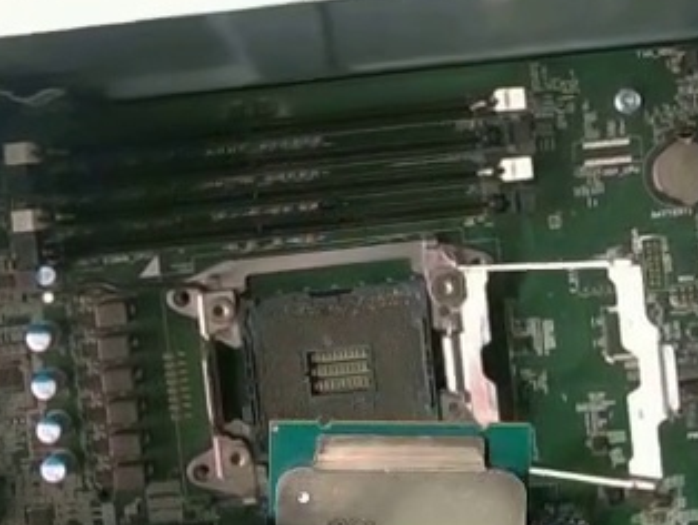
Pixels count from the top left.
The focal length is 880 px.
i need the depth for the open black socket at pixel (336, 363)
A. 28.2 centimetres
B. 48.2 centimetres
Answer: A
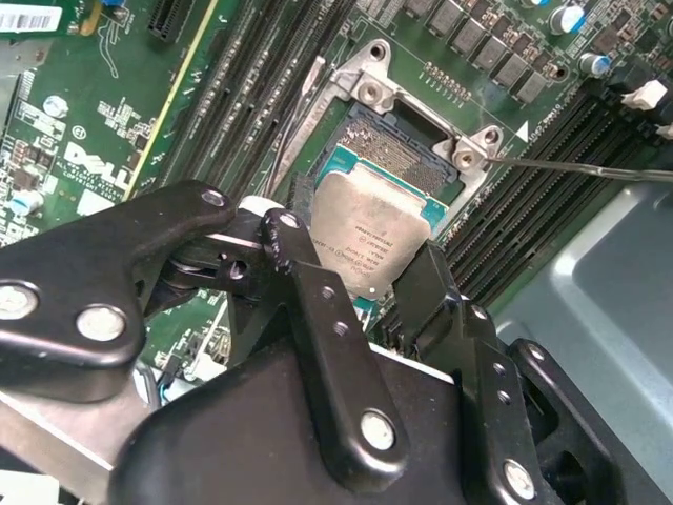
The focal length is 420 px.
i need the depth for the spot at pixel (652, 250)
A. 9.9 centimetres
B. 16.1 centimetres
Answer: B
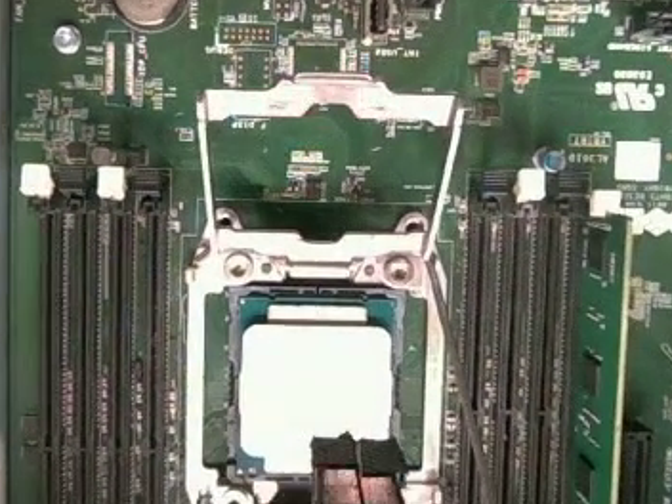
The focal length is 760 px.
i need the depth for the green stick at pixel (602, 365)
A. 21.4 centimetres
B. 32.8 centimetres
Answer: A
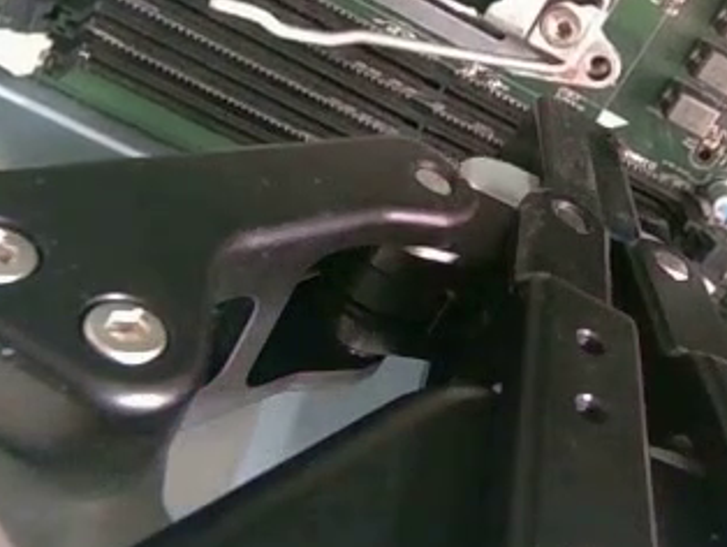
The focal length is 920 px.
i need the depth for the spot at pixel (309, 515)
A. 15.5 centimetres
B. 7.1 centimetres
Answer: B
